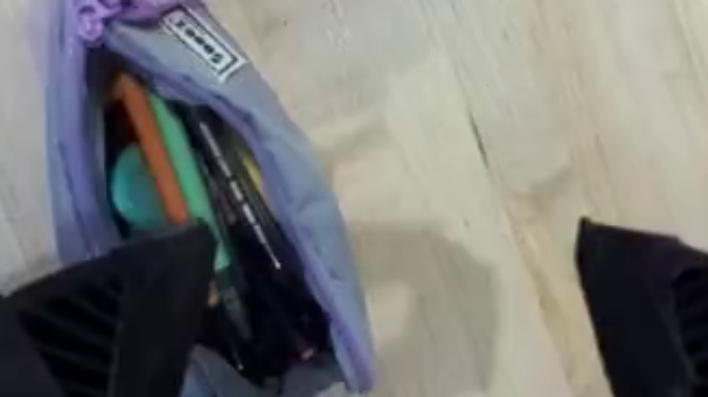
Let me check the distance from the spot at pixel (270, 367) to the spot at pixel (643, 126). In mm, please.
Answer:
241
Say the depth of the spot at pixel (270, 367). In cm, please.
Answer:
36.3
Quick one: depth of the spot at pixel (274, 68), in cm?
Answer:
39.3
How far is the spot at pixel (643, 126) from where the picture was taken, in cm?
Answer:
43.5
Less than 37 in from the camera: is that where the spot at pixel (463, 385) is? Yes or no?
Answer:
yes
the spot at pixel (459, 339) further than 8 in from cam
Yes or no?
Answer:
yes
